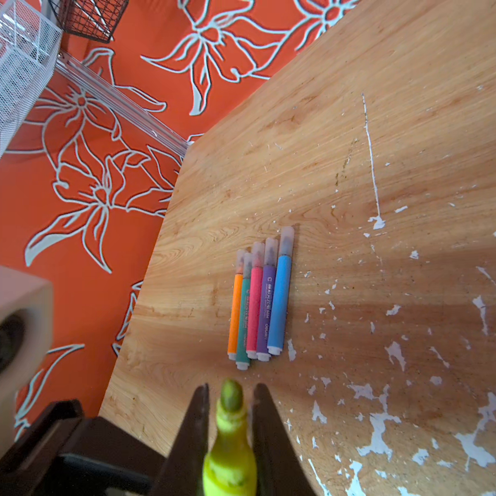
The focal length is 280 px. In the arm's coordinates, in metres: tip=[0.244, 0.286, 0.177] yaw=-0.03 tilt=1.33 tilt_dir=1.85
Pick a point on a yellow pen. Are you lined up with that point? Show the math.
Yellow pen: pixel (230, 464)
Spot straight below the gripper: (431, 439)
Gap right in the picture ≈ 0.022 m (measured in the arm's xy plane; from this camera angle, the point appears left of the landing spot)
Gap up in the picture ≈ -0.018 m
Picture right, in the arm's axes = (cos(yaw), sin(yaw)) = (cos(-0.03), sin(-0.03)) = (1.000, -0.030)
Picture up, in the arm's axes = (-sin(yaw), cos(yaw)) = (0.030, 1.000)
Move = gap right · picture right + gap up · picture up = 0.022 · (1.000, -0.030) + (-0.018) · (0.030, 1.000) = (0.021, -0.019) m
Target = tip + move = (0.244, 0.286) + (0.021, -0.019) = (0.265, 0.267) m
Distance to move = √(0.021² + (-0.019)²) = 0.028 m
Lined up (within 0.02 m)? 0.028 ≥ 0.02, so no
